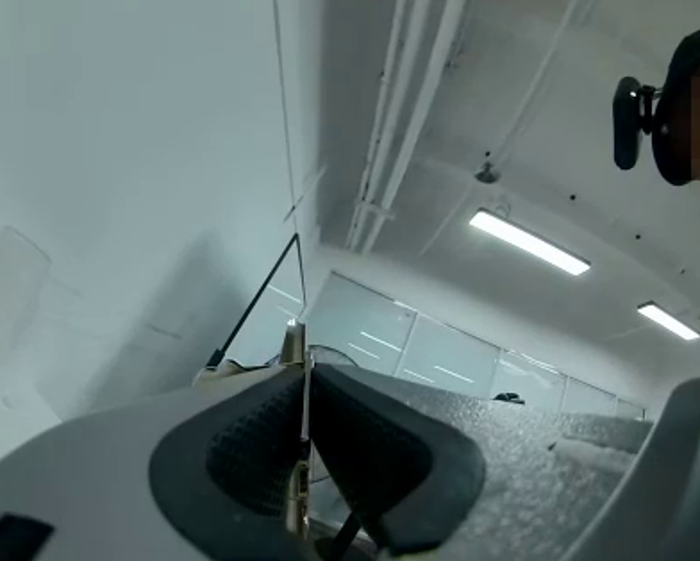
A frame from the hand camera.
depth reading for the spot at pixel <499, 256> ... 3.3 meters
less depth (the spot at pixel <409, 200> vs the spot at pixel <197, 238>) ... the spot at pixel <197, 238>
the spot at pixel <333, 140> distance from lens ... 1.9 meters
